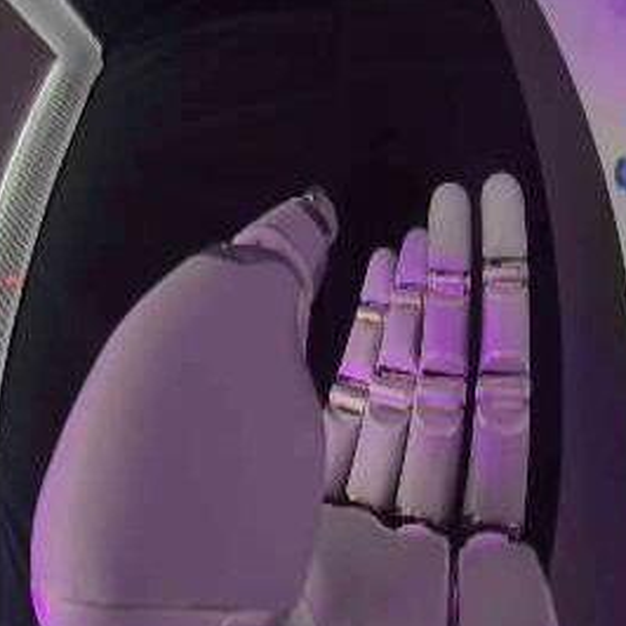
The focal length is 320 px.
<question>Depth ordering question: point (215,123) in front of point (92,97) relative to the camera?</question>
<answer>Yes</answer>
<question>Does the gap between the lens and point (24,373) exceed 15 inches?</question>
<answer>Yes</answer>
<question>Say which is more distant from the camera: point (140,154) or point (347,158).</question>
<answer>Point (140,154)</answer>
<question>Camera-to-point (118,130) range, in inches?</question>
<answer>35.4 inches</answer>
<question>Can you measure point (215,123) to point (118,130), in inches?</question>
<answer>17.4 inches</answer>
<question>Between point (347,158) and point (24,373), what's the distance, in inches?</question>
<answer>43.0 inches</answer>
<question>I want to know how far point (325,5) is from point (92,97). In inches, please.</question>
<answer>40.8 inches</answer>
